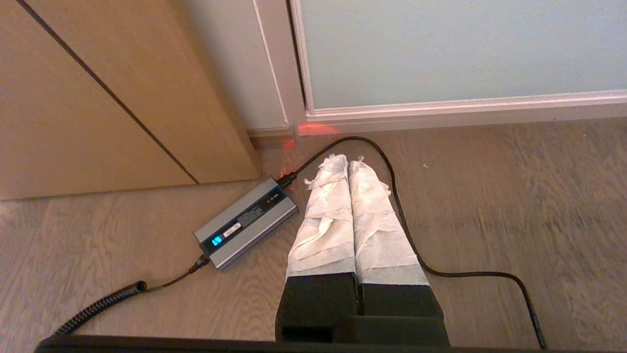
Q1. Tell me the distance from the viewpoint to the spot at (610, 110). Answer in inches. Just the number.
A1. 31.2

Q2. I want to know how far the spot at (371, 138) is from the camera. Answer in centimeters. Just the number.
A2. 83.7

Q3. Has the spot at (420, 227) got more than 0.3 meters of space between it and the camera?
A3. yep

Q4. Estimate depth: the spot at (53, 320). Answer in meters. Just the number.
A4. 0.703

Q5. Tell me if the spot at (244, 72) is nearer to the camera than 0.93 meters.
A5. yep

